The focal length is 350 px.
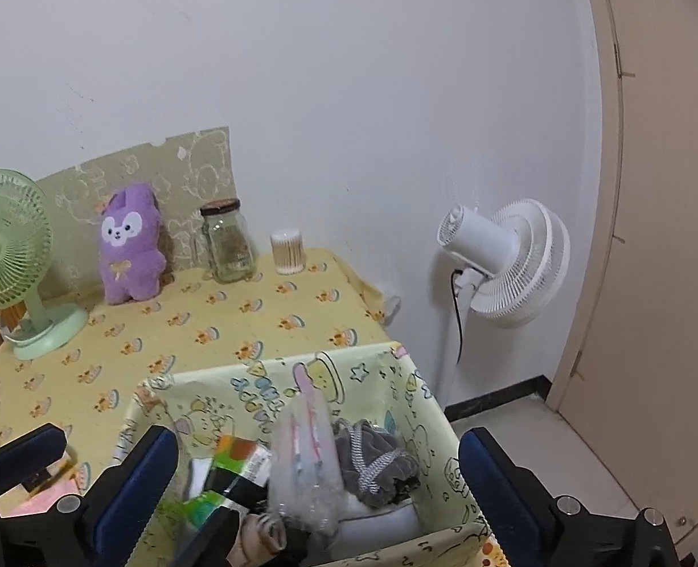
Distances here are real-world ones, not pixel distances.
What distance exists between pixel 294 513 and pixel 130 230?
56.1cm

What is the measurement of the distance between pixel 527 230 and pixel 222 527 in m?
0.714

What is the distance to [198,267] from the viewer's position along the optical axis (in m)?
0.682

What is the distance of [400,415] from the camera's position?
0.747 feet

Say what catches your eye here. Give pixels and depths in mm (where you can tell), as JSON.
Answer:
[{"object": "clear plastic bag", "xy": [305, 471]}, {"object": "cotton swab tub", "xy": [287, 251], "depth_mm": 603}, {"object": "green desk fan", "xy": [3, 258]}, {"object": "purple plush toy", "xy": [131, 252], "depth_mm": 530}, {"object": "fabric storage box", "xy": [377, 566], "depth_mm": 106}, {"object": "green tissue pack", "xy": [217, 491], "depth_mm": 178}]

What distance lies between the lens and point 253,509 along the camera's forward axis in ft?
0.592

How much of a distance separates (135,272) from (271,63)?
46.6 cm

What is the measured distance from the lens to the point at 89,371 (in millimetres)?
371

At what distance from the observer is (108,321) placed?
1.620 ft

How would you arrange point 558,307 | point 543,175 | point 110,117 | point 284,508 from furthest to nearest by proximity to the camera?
point 558,307 → point 543,175 → point 110,117 → point 284,508

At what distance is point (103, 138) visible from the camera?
51.8 centimetres

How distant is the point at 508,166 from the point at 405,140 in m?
0.297

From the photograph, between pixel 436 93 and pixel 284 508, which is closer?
pixel 284 508

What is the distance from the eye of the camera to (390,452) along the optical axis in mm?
187

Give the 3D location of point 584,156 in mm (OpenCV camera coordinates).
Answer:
(721, -411, 848)

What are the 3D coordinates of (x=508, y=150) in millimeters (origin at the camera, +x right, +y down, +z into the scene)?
(405, -347, 782)

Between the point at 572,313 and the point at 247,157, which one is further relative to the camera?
the point at 572,313

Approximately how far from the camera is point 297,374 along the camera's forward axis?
0.769 ft
